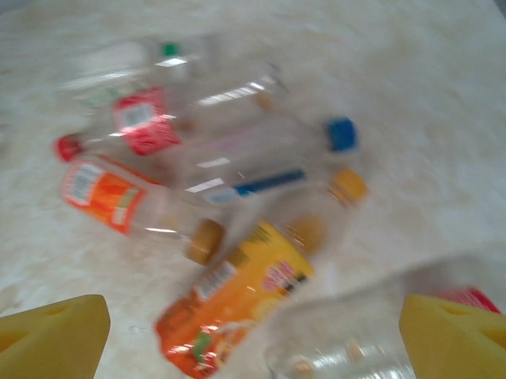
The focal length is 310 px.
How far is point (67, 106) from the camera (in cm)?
39.0
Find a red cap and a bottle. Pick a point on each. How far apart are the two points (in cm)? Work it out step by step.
Red cap: pixel (67, 146), depth ≈ 31.8 cm
Bottle: pixel (122, 197), depth ≈ 27.1 cm
Gap in the image plane ≈ 9.3 cm
Depth gap = 31.8 - 27.1 = 4.7 cm
Distance = √(gap in the image plane² + depth gap²) = √(9.3² + 4.7²) = 10.4 cm
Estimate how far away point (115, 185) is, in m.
0.275
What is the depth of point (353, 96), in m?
0.323
